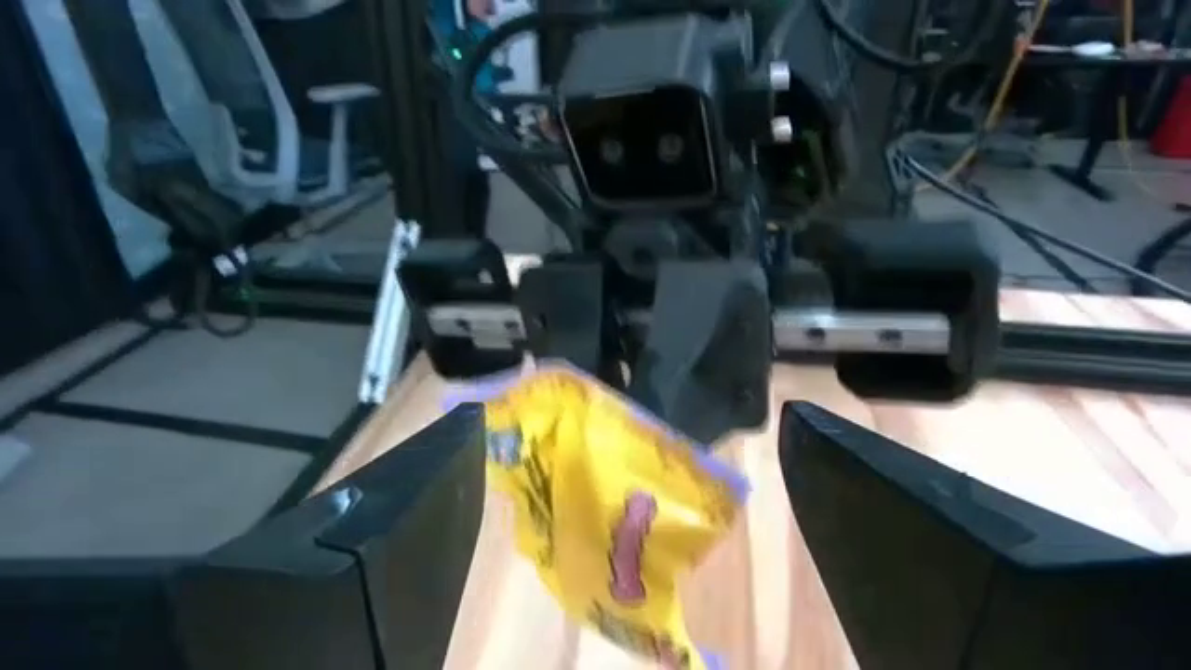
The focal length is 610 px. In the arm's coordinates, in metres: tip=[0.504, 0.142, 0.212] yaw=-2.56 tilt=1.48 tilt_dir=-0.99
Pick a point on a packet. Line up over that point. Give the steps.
Packet: at (605, 512)
Spot straight below the gripper: (649, 487)
Error right in the image ≈ -0.008 m
Error up in the image ≈ 0.001 m
Image right, in the arm's axes = (cos(yaw), sin(yaw)) = (cos(-2.56), sin(-2.56)) = (-0.836, -0.549)
Image up, in the arm's axes = (-sin(yaw), cos(yaw)) = (0.549, -0.836)
Move = error right · image right + error up · image up = -0.008 · (-0.836, -0.549) + 0.001 · (0.549, -0.836) = (0.007, 0.004) m
New position = tip + move = (0.504, 0.142) + (0.007, 0.004) = (0.511, 0.146) m
Length of the move = √(0.007² + 0.004²) = 0.008 m
Lined up before moving (within 0.02 m)? 0.008 < 0.02, so yes
